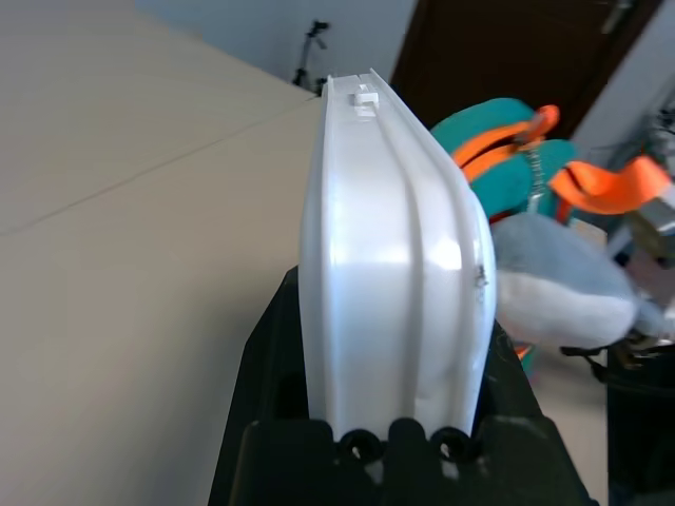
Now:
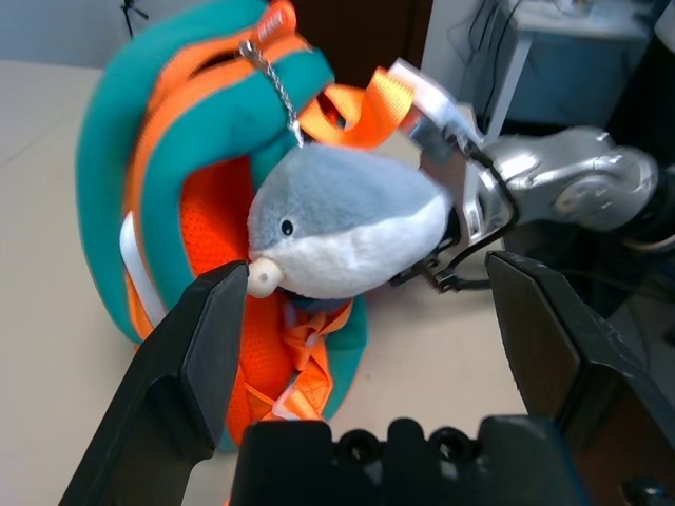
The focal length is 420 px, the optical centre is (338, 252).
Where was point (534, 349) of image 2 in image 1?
on the gripper
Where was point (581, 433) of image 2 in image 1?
on the gripper
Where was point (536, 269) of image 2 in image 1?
on the gripper
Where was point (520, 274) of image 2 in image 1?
on the gripper
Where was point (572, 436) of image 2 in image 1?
on the gripper
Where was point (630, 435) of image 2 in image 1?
on the gripper
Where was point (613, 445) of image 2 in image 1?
on the gripper
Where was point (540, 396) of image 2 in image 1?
on the gripper
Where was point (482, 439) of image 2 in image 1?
on the gripper
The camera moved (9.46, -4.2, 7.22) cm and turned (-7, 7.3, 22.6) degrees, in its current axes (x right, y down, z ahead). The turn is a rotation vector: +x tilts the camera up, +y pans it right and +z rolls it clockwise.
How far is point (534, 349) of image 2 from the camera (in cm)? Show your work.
Match in image 1: it moves with the camera, so can't triangulate
Depth by eye ≈ 9.5 cm
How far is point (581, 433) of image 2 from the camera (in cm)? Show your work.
Match in image 1: it moves with the camera, so can't triangulate
Depth by eye ≈ 8.0 cm
